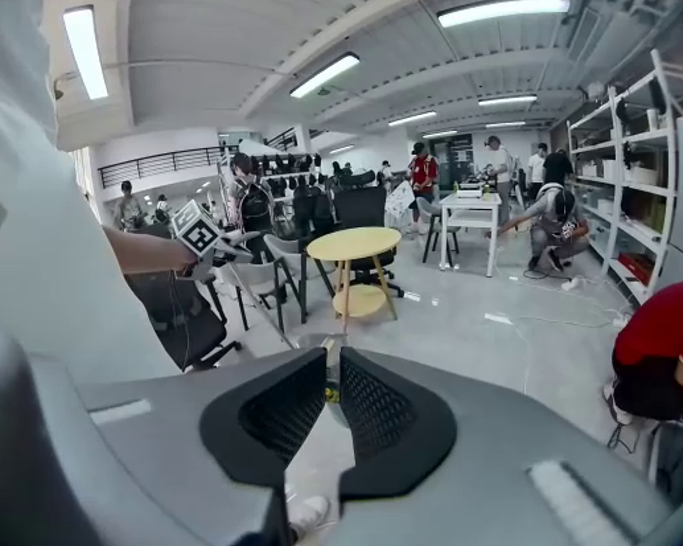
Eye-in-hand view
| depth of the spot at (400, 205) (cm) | 293 |
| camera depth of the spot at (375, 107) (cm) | 376 |
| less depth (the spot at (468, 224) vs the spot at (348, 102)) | spot at (468, 224) |
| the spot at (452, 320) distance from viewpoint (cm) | 143 |
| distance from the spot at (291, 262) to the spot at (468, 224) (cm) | 173 |
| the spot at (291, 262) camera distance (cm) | 147 |
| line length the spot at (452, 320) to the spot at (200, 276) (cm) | 160 |
